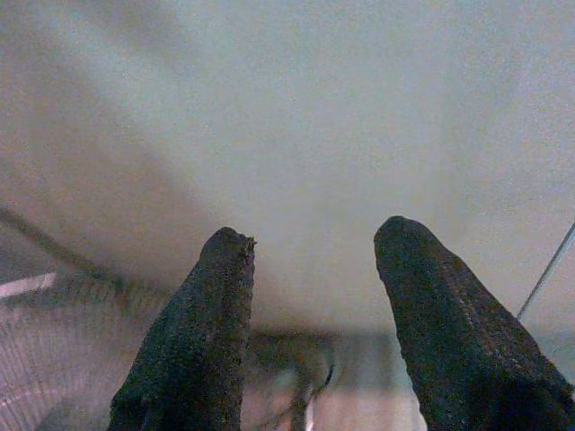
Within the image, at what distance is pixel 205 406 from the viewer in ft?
0.200

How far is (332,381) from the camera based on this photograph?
23.28 inches

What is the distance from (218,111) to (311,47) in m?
0.076

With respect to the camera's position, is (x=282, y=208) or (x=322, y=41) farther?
(x=282, y=208)

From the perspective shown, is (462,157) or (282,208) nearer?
(462,157)

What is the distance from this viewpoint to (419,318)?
0.246 feet

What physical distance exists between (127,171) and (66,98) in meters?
0.075

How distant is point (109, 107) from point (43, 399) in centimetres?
28.3

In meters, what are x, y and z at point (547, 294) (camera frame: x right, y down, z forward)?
(0.297, 0.089, 0.415)

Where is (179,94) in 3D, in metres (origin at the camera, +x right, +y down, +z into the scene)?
(-0.071, -0.077, 0.224)

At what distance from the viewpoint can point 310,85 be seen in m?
0.212

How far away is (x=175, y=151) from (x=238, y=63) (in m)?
0.094

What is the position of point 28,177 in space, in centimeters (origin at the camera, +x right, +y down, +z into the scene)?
(-23.9, -3.7, 32.0)

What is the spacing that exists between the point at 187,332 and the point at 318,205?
0.835 ft

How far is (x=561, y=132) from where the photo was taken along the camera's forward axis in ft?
0.724

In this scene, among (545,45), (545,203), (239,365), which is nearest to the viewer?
(239,365)

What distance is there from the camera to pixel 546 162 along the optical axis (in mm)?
242

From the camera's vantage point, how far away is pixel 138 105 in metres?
0.233

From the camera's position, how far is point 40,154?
0.949ft

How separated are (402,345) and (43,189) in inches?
14.43

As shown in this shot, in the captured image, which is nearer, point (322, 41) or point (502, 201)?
point (322, 41)

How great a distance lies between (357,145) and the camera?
248mm

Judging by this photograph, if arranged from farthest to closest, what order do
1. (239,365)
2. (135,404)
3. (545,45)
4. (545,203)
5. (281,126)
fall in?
(545,203) > (281,126) > (545,45) > (239,365) > (135,404)
